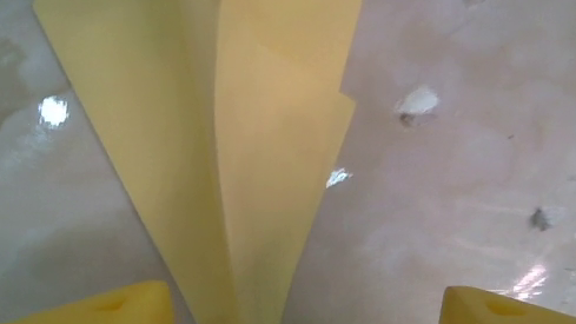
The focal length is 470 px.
* **gripper line-up move for the paper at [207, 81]:** 3.0 cm left, 2.6 cm up.
* **the paper along-axis distance ahead of gripper:** 6.3 cm.
